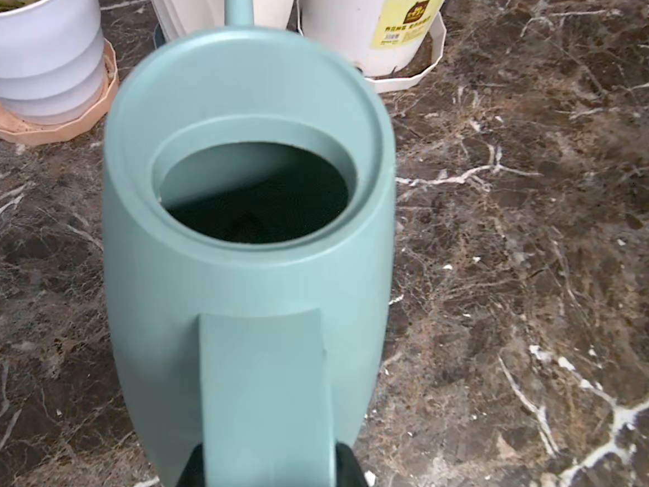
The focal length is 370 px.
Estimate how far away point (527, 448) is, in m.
0.266
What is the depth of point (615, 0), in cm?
48.7
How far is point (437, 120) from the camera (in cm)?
37.9
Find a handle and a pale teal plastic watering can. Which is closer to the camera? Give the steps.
Handle: at (243, 448), depth: about 6.4 cm
Pale teal plastic watering can: at (250, 131), depth: about 9.7 cm
Depths: 6.4 < 9.7
Closer to the camera: handle
